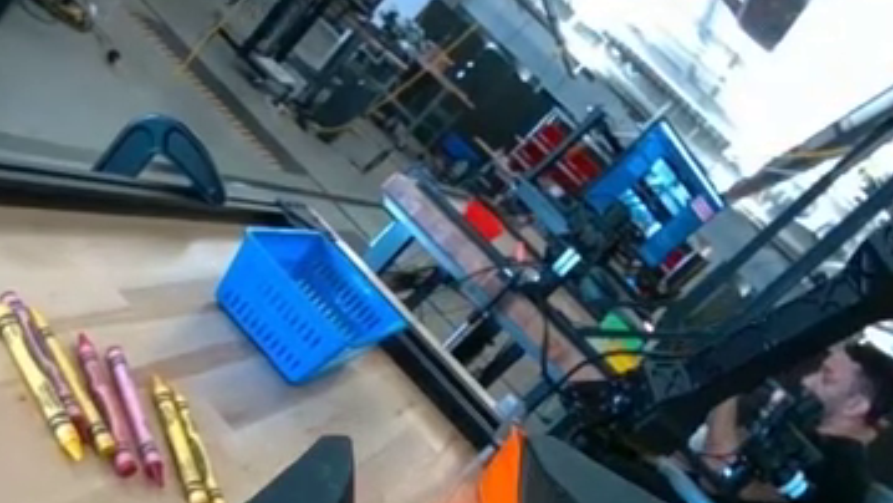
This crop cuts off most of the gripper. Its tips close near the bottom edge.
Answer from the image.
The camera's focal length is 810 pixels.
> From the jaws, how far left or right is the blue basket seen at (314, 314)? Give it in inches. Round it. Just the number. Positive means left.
2
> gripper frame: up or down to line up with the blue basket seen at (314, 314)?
down
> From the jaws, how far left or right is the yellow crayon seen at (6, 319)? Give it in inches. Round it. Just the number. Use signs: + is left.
7
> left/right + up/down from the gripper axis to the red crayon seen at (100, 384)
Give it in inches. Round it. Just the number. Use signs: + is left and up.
(6, -4)
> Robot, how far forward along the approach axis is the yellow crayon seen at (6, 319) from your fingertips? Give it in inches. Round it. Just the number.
10
